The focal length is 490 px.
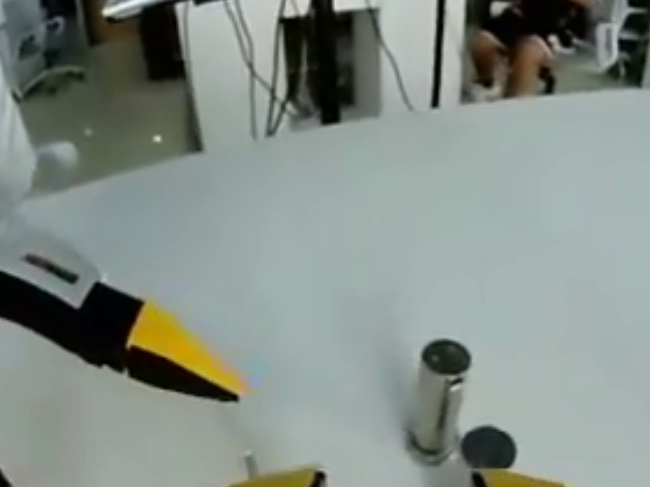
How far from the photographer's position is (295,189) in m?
0.412

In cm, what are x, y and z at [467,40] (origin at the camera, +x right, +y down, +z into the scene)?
(62.7, -92.3, 201.6)

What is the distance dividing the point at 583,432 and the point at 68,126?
317.1cm

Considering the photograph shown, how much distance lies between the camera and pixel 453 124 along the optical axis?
0.504 metres

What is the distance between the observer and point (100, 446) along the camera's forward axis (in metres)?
0.222

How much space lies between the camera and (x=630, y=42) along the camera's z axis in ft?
9.011

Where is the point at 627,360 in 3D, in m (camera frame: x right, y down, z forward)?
(0.172, 0.067, 0.237)

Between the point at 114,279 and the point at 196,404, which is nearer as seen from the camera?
the point at 196,404

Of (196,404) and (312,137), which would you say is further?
(312,137)

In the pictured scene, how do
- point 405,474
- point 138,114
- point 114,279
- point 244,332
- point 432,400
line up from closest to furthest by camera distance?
point 432,400
point 405,474
point 244,332
point 114,279
point 138,114

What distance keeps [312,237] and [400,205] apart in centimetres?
7.8

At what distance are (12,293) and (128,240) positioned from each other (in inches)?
8.80

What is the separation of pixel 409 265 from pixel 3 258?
243 millimetres

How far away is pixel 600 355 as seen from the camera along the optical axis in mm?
243

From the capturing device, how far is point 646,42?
8.719 feet

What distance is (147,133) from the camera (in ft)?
8.082

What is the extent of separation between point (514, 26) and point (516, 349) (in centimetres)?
208.7

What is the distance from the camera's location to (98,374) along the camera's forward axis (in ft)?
0.860

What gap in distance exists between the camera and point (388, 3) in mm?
1825

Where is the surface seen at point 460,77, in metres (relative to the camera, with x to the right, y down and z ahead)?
(0.598, -0.751, 2.060)

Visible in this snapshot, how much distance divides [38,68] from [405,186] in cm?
420.5

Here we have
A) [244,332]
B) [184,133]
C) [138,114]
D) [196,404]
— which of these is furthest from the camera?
[138,114]

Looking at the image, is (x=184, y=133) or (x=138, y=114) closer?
(x=184, y=133)
